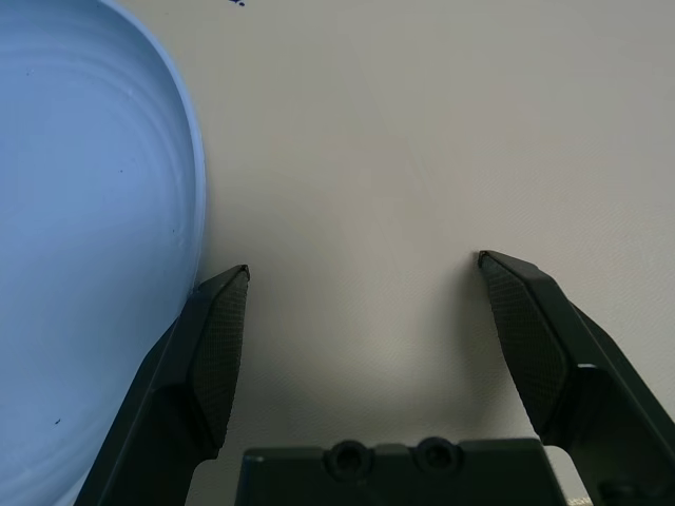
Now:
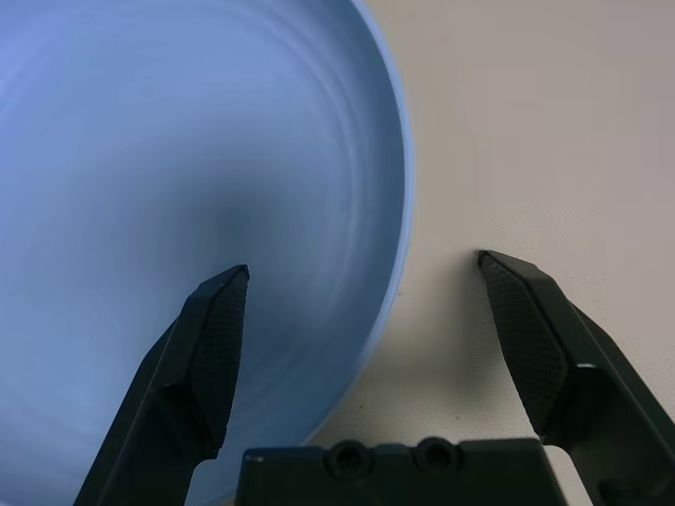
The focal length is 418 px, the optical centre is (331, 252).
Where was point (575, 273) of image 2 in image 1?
[422, 290]
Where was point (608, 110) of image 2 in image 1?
[436, 141]
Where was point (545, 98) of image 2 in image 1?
[383, 134]
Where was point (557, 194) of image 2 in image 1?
[400, 218]
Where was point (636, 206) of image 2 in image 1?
[470, 223]
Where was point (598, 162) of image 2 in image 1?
[433, 187]
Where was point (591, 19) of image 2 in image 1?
[414, 67]
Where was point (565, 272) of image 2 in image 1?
[414, 289]
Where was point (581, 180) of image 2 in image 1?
[420, 204]
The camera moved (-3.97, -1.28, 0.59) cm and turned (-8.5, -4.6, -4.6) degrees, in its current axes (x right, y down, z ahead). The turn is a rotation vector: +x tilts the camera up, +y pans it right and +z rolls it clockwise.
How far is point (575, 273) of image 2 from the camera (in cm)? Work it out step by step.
Match in image 1: (422, 290)
Lens distortion: small
Without the rotation = (422, 290) rotated by (8.5, 4.6, 4.6) degrees = (457, 237)
Parallax in x = 457 - 575 = -118 px
Pixels from centre = 457 - 331 = 126 px
Depth = (focal length * move right - pixels from centre * move ahead) / parallax = (418 * (-3.97) - 126 * 0.59) / (-118) = (-1659.46 - 74.34) / (-118) = -1733.8 / (-118) = 14.7 cm
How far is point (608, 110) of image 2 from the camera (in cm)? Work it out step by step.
Match in image 1: (436, 141)
Lens distortion: small
Without the rotation = (436, 141) rotated by (8.5, 4.6, 4.6) degrees = (491, 79)
Parallax in x = 491 - 608 = -117 px
Pixels from centre = 491 - 331 = 160 px
Depth = (focal length * move right - pixels from centre * move ahead) / parallax = (418 * (-3.97) - 160 * 0.59) / (-117) = (-1659.46 - 94.4) / (-117) = -1753.86 / (-117) = 15.0 cm
